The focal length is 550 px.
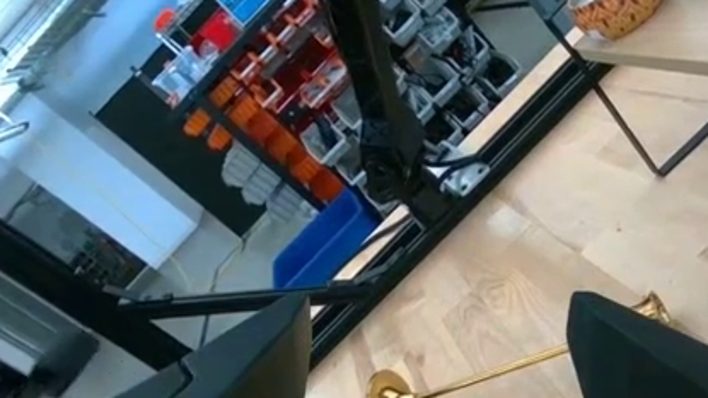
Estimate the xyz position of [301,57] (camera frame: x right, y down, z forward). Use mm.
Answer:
(-215, -582, 2317)

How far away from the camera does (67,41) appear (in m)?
4.562

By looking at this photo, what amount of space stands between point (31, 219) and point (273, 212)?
9.528 ft

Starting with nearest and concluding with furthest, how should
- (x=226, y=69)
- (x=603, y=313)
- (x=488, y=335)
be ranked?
(x=603, y=313), (x=488, y=335), (x=226, y=69)

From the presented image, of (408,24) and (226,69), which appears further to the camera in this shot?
(226,69)

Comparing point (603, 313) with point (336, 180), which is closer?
point (603, 313)

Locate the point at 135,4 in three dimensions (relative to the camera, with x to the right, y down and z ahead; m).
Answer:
(-1.737, -1.549, 4.551)

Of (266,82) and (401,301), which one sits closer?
(401,301)

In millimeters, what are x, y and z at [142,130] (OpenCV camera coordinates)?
(-1662, -534, 4464)

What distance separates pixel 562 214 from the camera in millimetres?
547

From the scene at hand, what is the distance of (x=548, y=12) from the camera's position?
2.470 m

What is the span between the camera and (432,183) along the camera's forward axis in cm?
69.1

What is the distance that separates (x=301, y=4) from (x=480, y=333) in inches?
76.05

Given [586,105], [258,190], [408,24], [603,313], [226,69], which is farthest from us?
[258,190]

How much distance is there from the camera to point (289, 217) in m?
2.940

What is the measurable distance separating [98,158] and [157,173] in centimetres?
50.0

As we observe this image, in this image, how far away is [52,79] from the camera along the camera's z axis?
4.601m

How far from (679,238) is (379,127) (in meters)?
0.330

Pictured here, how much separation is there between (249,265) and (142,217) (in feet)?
4.478

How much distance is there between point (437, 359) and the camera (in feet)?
1.755

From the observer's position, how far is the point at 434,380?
1.695 feet

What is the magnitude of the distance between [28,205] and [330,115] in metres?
3.556

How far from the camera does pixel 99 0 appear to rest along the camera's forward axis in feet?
14.734
